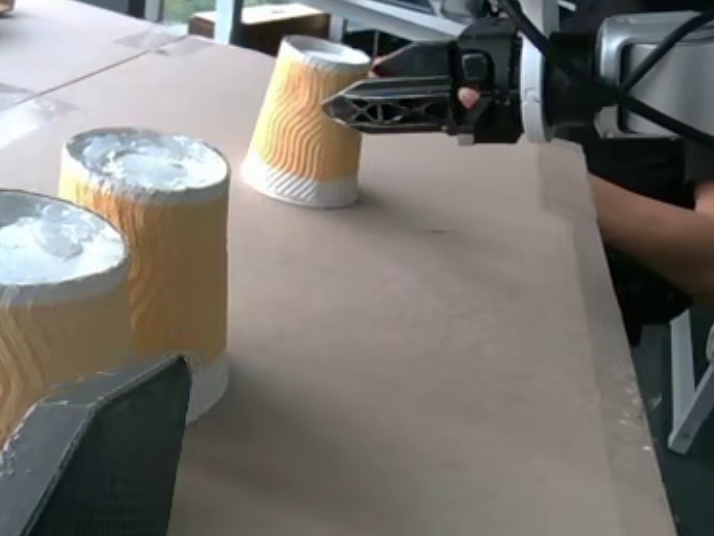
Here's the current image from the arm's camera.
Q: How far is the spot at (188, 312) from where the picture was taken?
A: 25.5 centimetres
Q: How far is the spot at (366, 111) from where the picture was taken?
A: 43.8 centimetres
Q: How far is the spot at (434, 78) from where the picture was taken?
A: 42.2 centimetres
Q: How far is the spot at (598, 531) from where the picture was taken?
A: 26.6 centimetres
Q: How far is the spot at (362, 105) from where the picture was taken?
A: 43.6 centimetres
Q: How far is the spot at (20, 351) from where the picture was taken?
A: 17.6 centimetres
